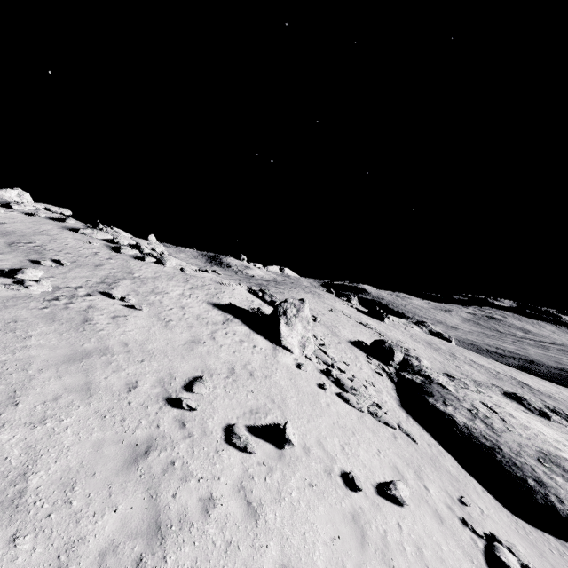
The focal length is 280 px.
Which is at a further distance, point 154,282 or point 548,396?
point 548,396

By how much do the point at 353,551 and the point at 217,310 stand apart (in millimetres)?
12948

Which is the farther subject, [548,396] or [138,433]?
[548,396]

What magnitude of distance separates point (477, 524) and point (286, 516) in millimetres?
8353

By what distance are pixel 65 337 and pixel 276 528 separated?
876 centimetres

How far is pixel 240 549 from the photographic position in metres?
5.70

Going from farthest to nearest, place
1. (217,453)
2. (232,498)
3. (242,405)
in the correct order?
(242,405)
(217,453)
(232,498)

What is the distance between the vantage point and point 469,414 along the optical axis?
61.0 ft

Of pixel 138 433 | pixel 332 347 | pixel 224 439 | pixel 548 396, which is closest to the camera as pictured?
pixel 138 433

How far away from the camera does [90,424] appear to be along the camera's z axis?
22.7ft

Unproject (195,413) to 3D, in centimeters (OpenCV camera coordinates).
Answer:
(-272, 397, 874)

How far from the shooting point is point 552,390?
46156mm

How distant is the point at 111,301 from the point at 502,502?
2021cm

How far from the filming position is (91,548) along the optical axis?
475 cm

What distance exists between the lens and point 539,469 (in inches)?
579

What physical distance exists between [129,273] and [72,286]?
401 cm

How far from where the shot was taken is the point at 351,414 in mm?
13609

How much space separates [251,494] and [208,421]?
247 cm

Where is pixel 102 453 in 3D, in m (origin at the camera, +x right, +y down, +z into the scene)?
(-4.07, 3.79, 6.37)

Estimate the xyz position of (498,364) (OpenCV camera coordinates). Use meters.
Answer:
(43.51, 16.31, 57.66)

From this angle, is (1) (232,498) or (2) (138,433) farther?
(2) (138,433)

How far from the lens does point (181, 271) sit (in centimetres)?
2156

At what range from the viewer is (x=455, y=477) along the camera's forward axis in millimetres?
13016
